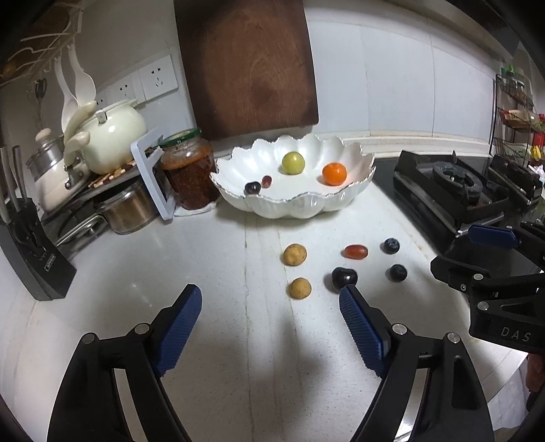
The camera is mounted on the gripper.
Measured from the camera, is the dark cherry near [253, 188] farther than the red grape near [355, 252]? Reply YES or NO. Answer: YES.
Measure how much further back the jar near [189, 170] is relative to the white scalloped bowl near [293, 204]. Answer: 7.9 centimeters.
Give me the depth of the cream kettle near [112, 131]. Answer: 27.0 centimeters.
